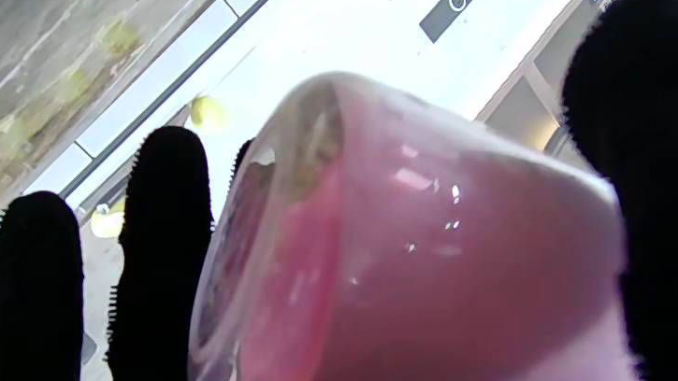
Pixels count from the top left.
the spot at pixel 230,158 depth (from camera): 22.5 inches
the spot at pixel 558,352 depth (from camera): 3.1 inches
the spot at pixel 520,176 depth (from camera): 3.2 inches
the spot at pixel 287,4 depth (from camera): 24.5 inches
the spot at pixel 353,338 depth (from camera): 2.7 inches
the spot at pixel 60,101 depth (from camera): 12.8 inches
